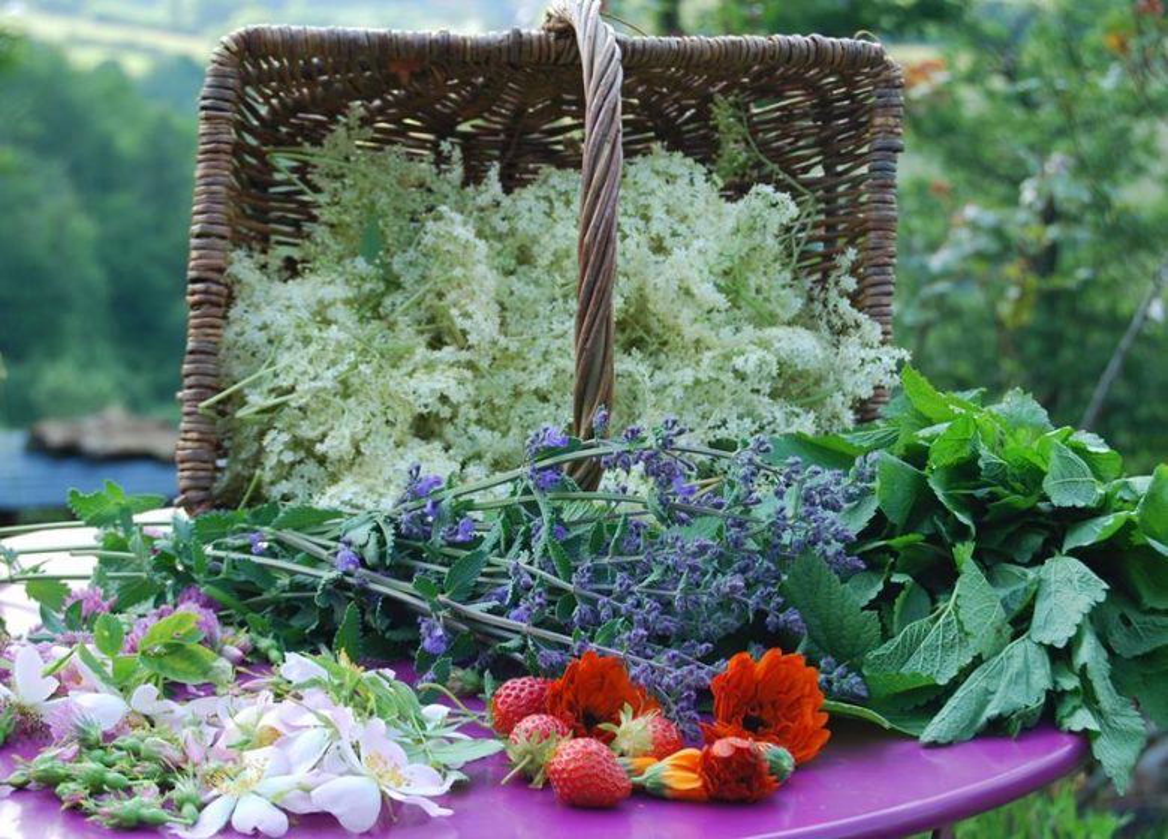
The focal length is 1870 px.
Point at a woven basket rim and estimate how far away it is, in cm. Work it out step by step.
Location: (563, 48)
Opposite edges: (222, 42), (893, 60)
Size in pixels = sqrt((893 - 222)^2 + (60 - 42)^2) = 671 px
True size: about 34.0 cm
Distance = focal length * true size / size in pixels = 1870 * 34.0 / 671 = 94.8 cm
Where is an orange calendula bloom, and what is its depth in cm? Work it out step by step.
Location: (770, 703)
Opposite edges: (710, 683), (825, 721)
Size in pixels = sqrt((825 - 710)^2 + (721 - 683)^2) = 121 px
True size: about 4.4 cm
Distance = focal length * true size / size in pixels = 1870 * 4.4 / 121 = 68.0 cm
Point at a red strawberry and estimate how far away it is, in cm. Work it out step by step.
Location: (587, 775)
Opposite edges: (553, 755), (628, 796)
Size in pixels = sqrt((628 - 553)^2 + (796 - 755)^2) = 85 px
True size: about 2.9 cm
Distance = focal length * true size / size in pixels = 1870 * 2.9 / 85 = 63.8 cm
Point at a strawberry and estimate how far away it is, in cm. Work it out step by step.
Location: (644, 734)
Opposite edges: (599, 727), (685, 743)
Size in pixels = sqrt((685 - 599)^2 + (743 - 727)^2) = 87 px
True size: about 3.1 cm
Distance = focal length * true size / size in pixels = 1870 * 3.1 / 87 = 66.6 cm
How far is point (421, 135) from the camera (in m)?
1.06
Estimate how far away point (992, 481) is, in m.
0.75
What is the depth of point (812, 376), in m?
0.97
